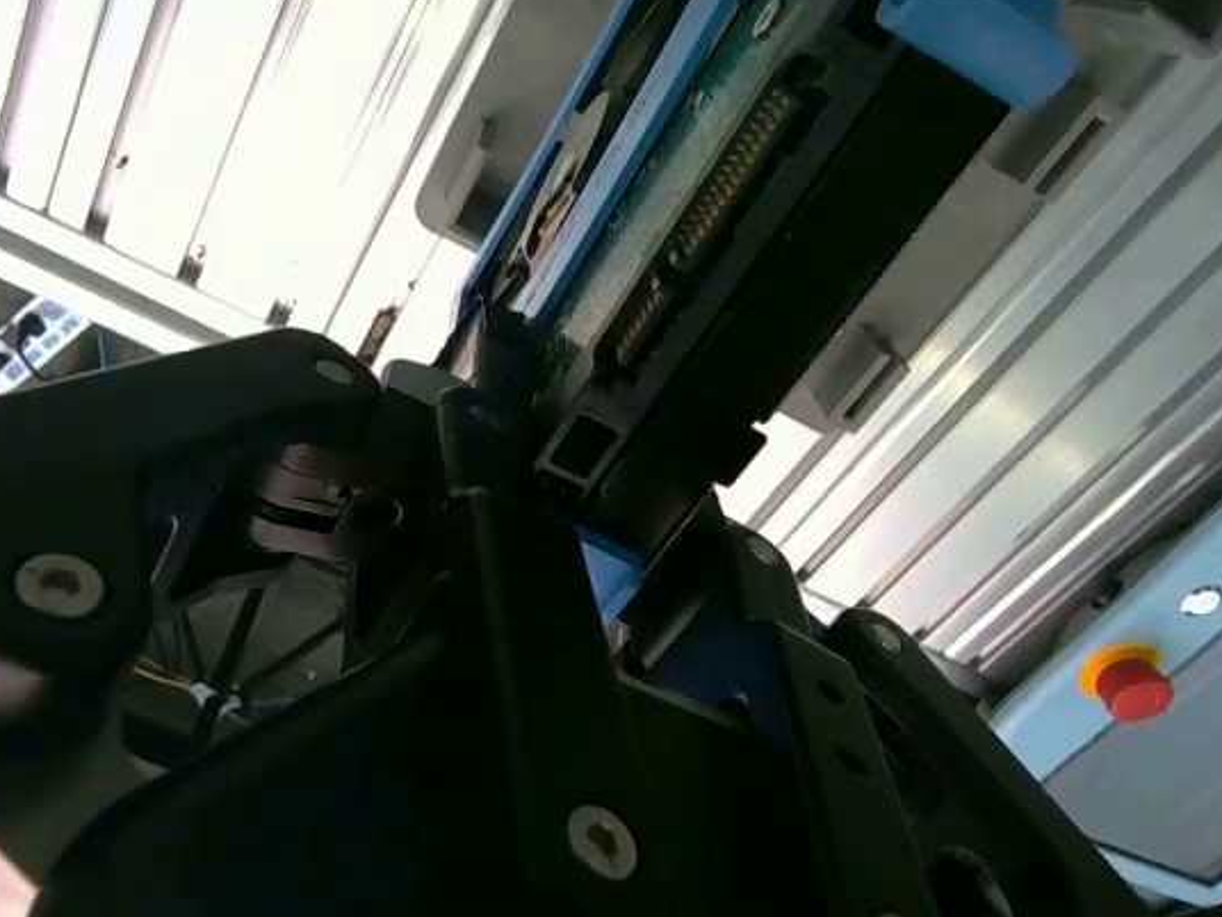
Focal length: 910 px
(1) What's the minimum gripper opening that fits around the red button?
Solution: roughly 2.8 centimeters
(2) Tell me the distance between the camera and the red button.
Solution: roughly 41.3 centimeters
